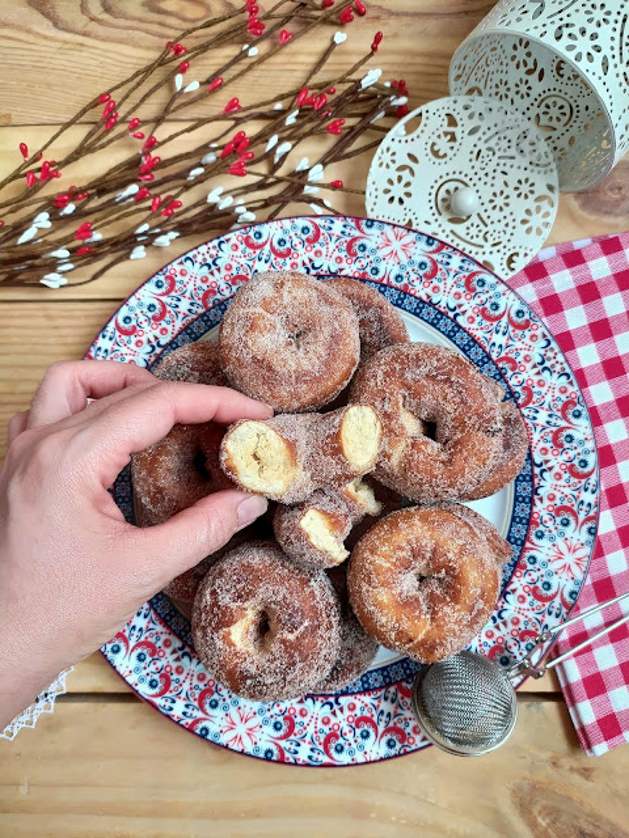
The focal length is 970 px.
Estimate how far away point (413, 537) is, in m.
0.43
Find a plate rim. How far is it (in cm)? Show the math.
Pixel: (194, 320)
Endpoints: (343, 764), (367, 218)
Span in pixels = sqrt((367 - 343)^2 + (764 - 218)^2) = 547 px
Real span: about 28.3 cm
Depth = focal length * real span / span in pixels = 970 * 28.3 / 547 = 50.2 cm
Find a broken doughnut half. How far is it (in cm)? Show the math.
Pixel: (302, 452)
Endpoints: (222, 465), (381, 436)
Span in pixels = sqrt((381 - 222)^2 + (465 - 436)^2) = 162 px
Real span: about 6.9 cm
Depth = focal length * real span / span in pixels = 970 * 6.9 / 162 = 41.3 cm
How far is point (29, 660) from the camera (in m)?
0.40
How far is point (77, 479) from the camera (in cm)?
39.3
